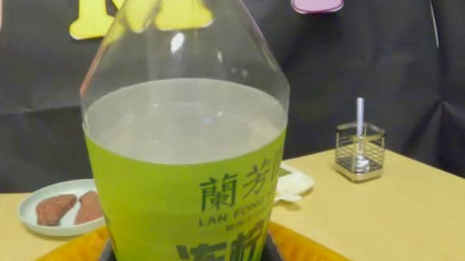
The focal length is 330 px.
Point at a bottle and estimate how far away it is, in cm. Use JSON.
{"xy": [184, 94], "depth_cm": 7.6}
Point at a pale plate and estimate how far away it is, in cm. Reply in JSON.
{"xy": [76, 185], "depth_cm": 58.3}
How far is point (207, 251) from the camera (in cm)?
8.2
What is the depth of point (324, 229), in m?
0.40
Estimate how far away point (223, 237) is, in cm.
8.2
